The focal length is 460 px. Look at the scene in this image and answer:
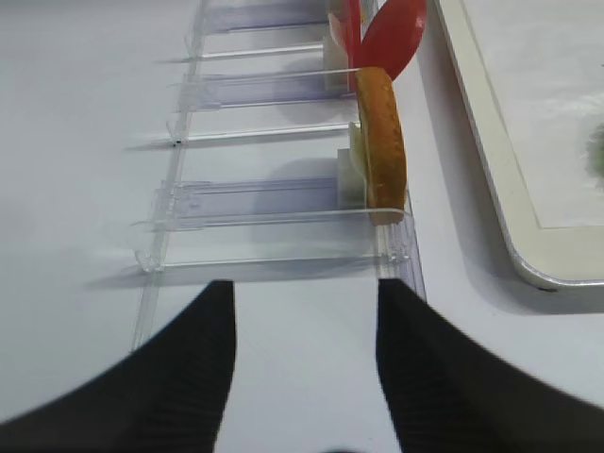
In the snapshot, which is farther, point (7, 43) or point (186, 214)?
point (7, 43)

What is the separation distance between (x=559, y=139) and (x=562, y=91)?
53 millimetres

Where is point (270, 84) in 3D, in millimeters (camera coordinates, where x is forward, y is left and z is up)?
(417, 29, 109)

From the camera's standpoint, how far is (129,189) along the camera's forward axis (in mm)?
365

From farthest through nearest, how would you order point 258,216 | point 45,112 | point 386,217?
point 45,112
point 258,216
point 386,217

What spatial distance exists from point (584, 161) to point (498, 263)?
11.0 cm

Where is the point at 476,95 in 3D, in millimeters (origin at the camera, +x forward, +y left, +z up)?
(366, -136, 86)

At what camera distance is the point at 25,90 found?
0.437m

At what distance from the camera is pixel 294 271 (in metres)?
0.321

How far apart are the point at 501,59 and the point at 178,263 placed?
318mm

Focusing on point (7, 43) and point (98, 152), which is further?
point (7, 43)

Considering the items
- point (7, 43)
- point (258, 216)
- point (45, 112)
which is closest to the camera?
point (258, 216)

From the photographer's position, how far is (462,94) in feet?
1.232

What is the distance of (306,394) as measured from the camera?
27.8cm

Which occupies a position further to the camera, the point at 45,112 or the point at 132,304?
the point at 45,112

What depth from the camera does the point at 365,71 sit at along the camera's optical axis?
0.887 feet

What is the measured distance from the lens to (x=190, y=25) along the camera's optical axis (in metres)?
0.471

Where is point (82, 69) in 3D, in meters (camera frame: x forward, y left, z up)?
(0.446, 0.211, 0.130)

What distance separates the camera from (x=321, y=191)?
35.3 cm

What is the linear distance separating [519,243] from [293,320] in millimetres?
154

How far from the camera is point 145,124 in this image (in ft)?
1.314

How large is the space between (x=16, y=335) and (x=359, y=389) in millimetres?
228

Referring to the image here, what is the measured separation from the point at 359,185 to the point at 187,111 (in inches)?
7.18
